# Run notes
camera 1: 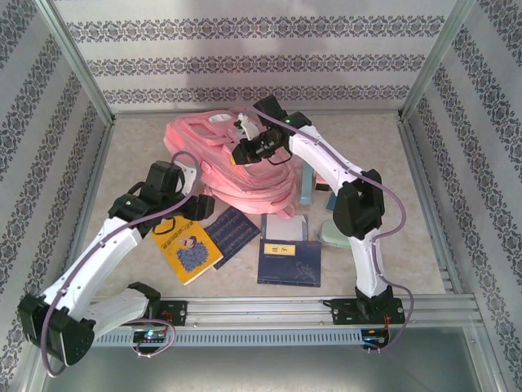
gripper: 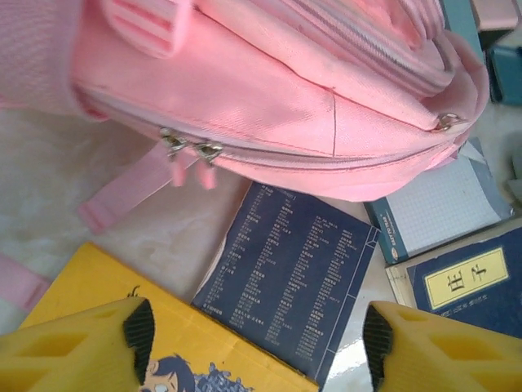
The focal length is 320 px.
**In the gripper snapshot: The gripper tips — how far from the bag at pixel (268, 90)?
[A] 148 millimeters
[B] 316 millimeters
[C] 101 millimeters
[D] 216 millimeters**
[C] 101 millimeters

